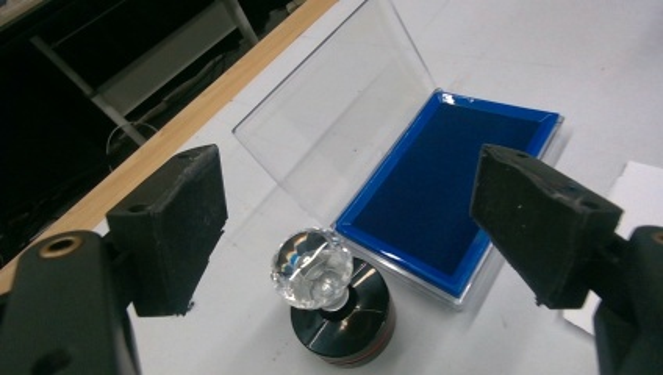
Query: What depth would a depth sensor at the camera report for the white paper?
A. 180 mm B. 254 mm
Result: A
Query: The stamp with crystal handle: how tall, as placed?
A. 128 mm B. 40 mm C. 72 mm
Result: C
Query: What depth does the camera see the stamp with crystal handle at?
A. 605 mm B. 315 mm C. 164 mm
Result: C
